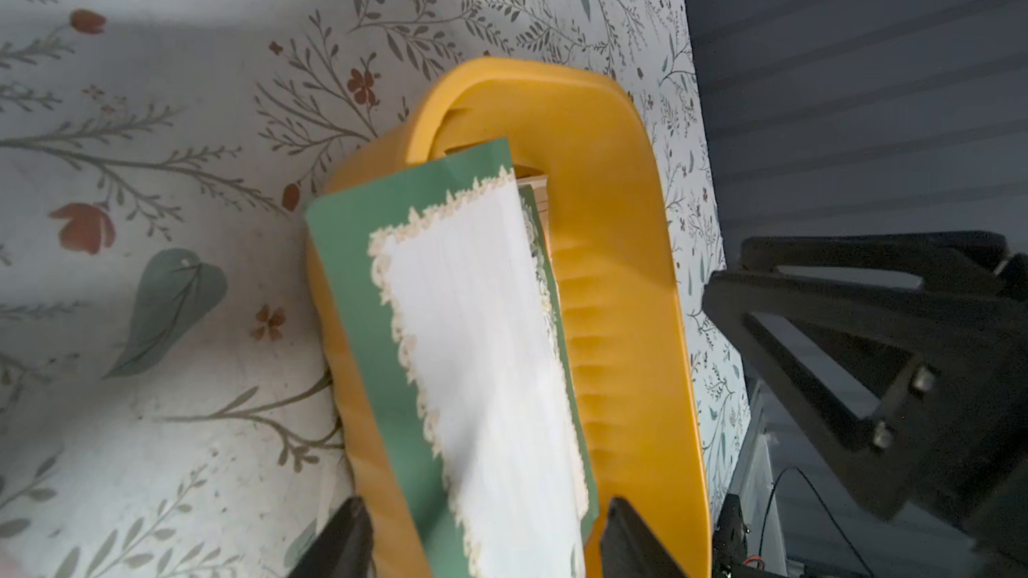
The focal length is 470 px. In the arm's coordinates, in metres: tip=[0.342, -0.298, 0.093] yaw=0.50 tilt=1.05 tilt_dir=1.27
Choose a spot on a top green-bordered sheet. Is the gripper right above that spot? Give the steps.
Top green-bordered sheet: pixel (467, 345)
Where the gripper would land: (452, 511)
Gap right in the image ≈ 0.007 m
Gap up in the image ≈ 0.033 m
Image right, in the arm's axes = (cos(yaw), sin(yaw)) = (cos(0.50), sin(0.50)) = (0.878, 0.479)
Image up, in the arm's axes = (-sin(yaw), cos(yaw)) = (-0.479, 0.878)
Move = gap right · image right + gap up · image up = 0.007 · (0.878, 0.479) + 0.033 · (-0.479, 0.878) = (-0.010, 0.032) m
Goal = tip + move = (0.342, -0.298) + (-0.010, 0.032) = (0.332, -0.266) m
Length of the move = √((-0.010)² + 0.032²) = 0.034 m
Lined up (within 0.02 m)? 0.034 ≥ 0.02, so no
